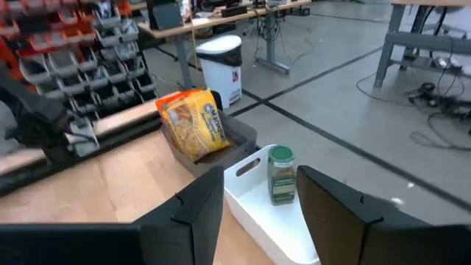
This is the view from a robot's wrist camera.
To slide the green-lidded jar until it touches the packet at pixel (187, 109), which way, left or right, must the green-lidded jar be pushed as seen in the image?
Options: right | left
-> left
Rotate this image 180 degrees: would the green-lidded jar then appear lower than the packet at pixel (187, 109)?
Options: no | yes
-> no
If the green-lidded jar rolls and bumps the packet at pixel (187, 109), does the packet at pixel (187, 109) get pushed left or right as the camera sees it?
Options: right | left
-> left
